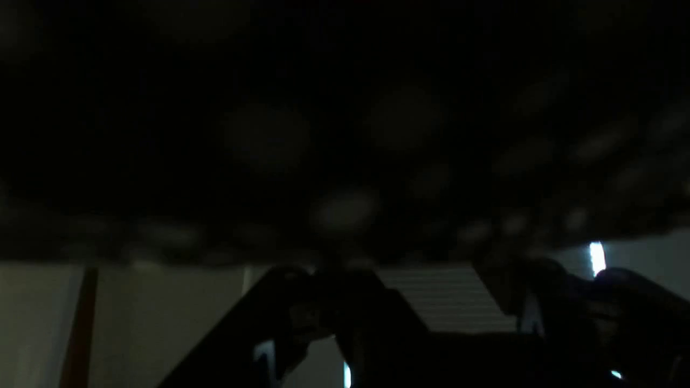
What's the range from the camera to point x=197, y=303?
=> 1.25 metres
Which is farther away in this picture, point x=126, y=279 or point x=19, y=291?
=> Point x=126, y=279
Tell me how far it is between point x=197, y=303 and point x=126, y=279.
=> 0.25 metres
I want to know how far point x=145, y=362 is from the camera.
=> 1.22 metres
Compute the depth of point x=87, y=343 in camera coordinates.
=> 1.22 metres
